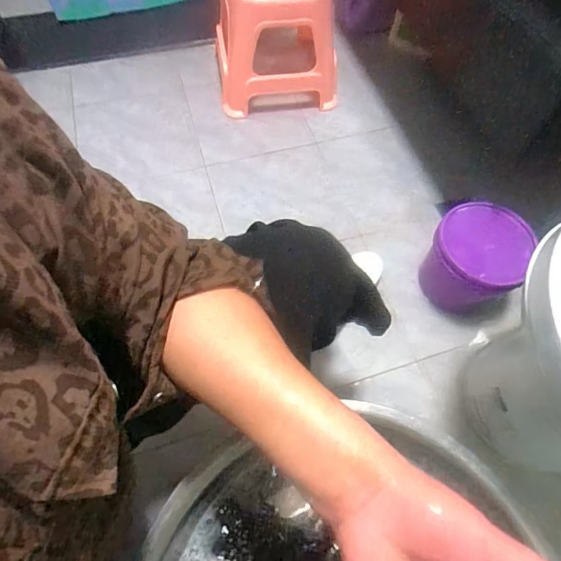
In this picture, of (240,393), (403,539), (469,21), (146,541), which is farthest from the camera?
(469,21)

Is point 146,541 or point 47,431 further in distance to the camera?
point 146,541

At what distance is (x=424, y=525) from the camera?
0.257m

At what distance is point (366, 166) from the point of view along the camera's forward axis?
3.413 ft

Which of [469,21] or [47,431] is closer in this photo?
[47,431]

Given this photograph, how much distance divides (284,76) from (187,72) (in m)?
0.275

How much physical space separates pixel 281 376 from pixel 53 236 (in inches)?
6.86

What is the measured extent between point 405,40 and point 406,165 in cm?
36.0

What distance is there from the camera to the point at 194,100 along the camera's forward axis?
1.070 m

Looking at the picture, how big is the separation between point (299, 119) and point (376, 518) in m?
0.964

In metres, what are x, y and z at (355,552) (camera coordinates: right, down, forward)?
(0.045, 0.160, 0.265)

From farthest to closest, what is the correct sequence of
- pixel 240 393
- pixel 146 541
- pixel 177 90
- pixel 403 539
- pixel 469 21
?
pixel 177 90, pixel 469 21, pixel 146 541, pixel 240 393, pixel 403 539

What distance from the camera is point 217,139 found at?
1.075 metres

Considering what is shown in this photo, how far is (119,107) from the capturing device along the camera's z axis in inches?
42.60

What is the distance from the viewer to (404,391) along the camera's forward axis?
2.633 ft

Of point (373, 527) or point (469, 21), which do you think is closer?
point (373, 527)

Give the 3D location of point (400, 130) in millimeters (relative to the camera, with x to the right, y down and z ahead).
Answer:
(338, -423, 1109)

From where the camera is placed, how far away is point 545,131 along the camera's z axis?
94.8 centimetres

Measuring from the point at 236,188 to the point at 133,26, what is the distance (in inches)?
30.37

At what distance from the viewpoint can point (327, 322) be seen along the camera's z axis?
0.493m

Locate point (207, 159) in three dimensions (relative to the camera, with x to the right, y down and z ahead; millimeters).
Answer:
(-190, -321, 1051)

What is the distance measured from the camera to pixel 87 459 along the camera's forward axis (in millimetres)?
255

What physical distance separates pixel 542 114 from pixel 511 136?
0.079 meters
